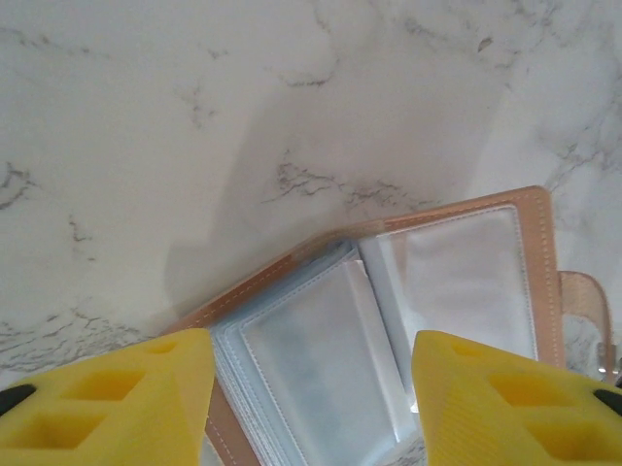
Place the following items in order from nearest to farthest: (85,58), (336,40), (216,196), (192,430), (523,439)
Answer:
(523,439), (192,430), (85,58), (216,196), (336,40)

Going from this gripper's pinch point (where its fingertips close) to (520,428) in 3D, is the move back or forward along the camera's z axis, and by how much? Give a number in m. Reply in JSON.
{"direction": "back", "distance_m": 0.041}

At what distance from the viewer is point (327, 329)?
142mm

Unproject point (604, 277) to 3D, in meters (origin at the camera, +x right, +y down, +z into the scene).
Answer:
(0.273, 0.042, 0.348)

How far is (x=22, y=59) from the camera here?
0.324ft

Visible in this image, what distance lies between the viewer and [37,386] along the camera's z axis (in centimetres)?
6.5

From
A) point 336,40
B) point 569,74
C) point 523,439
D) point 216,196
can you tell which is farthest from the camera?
point 569,74

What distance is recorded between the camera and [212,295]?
0.136 metres

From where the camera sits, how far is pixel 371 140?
0.169 metres

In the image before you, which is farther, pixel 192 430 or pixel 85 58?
pixel 85 58

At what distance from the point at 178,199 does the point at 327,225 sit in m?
0.062

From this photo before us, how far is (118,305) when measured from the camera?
11.8cm

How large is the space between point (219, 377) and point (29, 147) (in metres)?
0.089

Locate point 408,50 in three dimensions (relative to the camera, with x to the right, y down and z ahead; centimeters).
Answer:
(4.6, -8.4, 17.6)

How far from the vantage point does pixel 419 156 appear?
0.188 metres

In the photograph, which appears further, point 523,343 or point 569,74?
point 569,74

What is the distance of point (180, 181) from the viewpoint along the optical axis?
12.5 cm

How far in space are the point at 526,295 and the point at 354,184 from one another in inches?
3.22

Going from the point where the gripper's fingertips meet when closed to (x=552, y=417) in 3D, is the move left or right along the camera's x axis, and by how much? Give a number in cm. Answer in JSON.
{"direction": "right", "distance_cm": 3.6}

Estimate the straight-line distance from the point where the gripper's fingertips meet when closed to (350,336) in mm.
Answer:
57

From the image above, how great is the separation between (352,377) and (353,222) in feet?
0.211

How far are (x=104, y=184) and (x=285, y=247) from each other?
67 mm

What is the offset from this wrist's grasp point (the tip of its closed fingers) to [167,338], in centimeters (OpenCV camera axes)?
(-3.2, -0.6, -1.1)

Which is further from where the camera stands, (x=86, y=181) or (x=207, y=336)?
(x=86, y=181)

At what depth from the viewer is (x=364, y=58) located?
0.162m

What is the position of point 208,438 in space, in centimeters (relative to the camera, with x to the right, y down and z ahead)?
(-3.6, 7.4, 13.4)

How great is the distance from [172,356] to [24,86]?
0.083 metres
